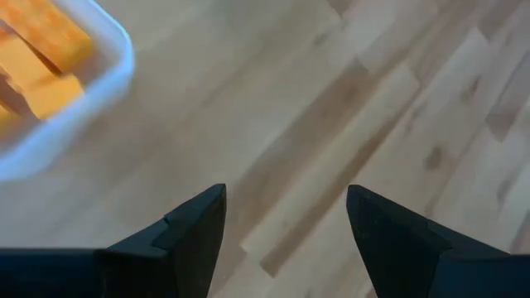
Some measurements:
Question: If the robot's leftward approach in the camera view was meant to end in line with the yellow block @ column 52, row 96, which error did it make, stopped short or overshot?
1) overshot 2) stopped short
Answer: 2

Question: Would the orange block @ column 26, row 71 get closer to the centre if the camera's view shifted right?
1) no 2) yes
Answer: 1

